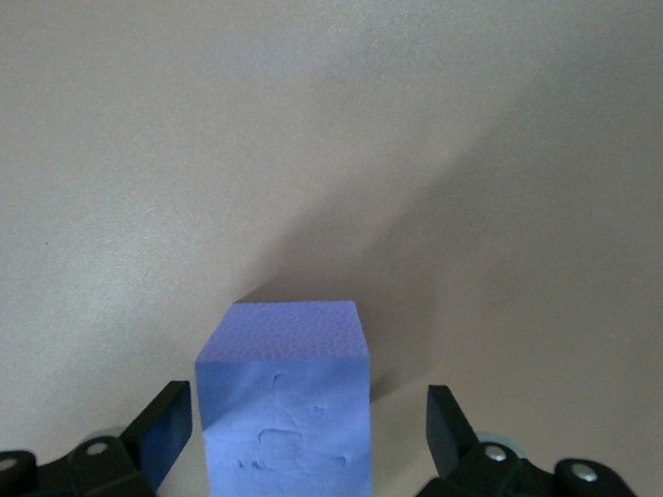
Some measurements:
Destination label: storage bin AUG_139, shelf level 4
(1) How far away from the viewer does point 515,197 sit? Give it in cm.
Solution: 18.1
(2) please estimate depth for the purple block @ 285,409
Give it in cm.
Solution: 13.5
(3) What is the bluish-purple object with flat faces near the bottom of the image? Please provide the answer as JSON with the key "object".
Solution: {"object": "block"}
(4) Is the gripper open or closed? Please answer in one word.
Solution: Open
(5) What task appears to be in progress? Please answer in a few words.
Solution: Grasping a block
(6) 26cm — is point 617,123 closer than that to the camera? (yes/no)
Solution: Yes.
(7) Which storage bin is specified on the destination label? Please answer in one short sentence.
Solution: The specified storage bin is AUG_139.
